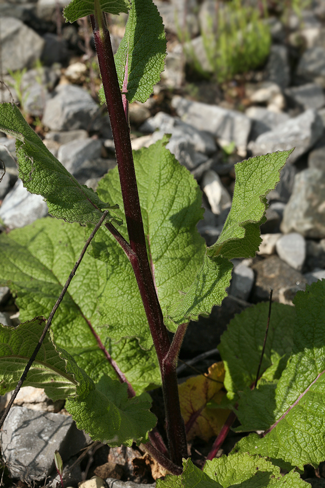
[request] Let's figure out how wide the yellow leaf at (x=198, y=402) is. Use a full sentence.
[reply] The width of the yellow leaf at (x=198, y=402) is 4.0 centimeters.
[request] What distance separates the yellow leaf at (x=198, y=402) from the large green leaf at (x=161, y=239)? Use a full sentence.
[reply] From the yellow leaf at (x=198, y=402) to the large green leaf at (x=161, y=239) it is 13.5 centimeters.
[request] Would a ruler show the large green leaf at (x=161, y=239) as wider than 19 centimeters?
[reply] no
[request] For this image, determine the depth of the plant stem at (x=138, y=236). Use a full sentence.
[reply] From the viewpoint of this photo, the plant stem at (x=138, y=236) is 41.6 centimeters away.
